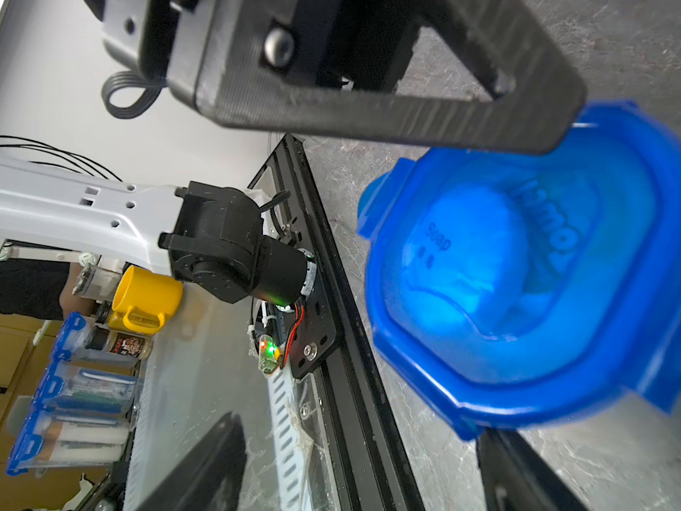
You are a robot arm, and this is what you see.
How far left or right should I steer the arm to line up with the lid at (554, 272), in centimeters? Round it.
Approximately 4 cm to the right.

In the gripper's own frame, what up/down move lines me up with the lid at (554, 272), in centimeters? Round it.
The gripper should go 4 cm up.

